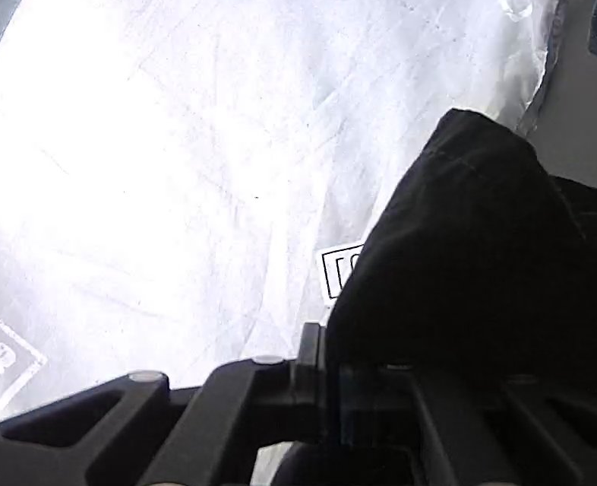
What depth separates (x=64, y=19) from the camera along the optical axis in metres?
0.293

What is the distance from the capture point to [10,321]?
323 mm

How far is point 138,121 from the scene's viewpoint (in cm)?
33.3

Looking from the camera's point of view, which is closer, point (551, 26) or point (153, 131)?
point (153, 131)

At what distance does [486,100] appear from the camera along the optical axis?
417 mm

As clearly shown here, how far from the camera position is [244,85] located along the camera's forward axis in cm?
35.7

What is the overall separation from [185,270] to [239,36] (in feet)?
0.516

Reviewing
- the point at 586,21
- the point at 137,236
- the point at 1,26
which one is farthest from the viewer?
the point at 586,21

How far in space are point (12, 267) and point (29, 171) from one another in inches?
2.34

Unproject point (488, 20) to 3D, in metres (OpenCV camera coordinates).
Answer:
(0.144, -0.168, 0.392)

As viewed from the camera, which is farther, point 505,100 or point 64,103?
point 505,100

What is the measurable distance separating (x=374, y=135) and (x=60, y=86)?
22.0 centimetres

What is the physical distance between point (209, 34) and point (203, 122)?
56 mm

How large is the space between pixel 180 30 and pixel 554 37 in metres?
0.300

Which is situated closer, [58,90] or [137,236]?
[58,90]

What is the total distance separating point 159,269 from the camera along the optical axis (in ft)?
1.199

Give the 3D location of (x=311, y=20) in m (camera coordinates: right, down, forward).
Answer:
(0.008, -0.148, 0.360)

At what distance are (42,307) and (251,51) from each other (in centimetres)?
21.2

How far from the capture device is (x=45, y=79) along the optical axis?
0.299 metres

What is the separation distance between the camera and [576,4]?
1.343 ft

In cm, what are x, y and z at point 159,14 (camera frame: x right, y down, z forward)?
(-8.6, -13.7, 31.9)

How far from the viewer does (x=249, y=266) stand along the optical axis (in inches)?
15.69

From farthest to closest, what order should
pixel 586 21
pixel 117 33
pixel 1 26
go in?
pixel 586 21 → pixel 117 33 → pixel 1 26
